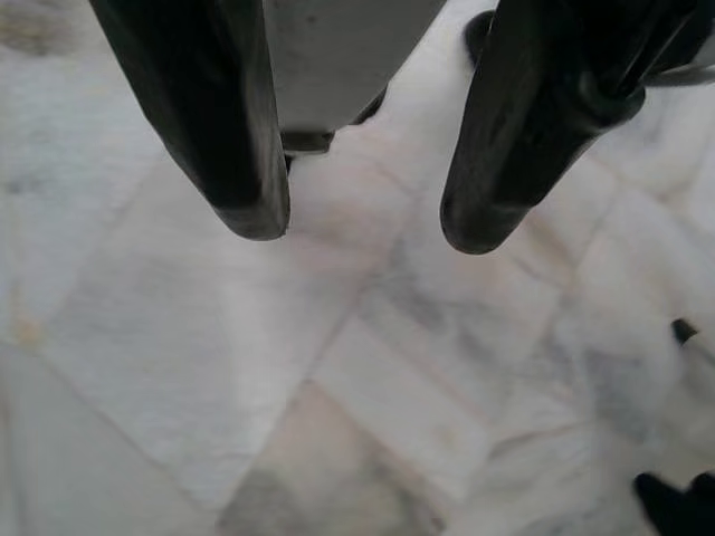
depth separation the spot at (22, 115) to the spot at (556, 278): 14.7 cm
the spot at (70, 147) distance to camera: 55.6 cm
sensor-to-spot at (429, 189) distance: 64.4 cm
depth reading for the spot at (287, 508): 63.4 cm
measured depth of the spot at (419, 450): 66.3 cm
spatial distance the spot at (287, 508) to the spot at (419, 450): 20.6 cm
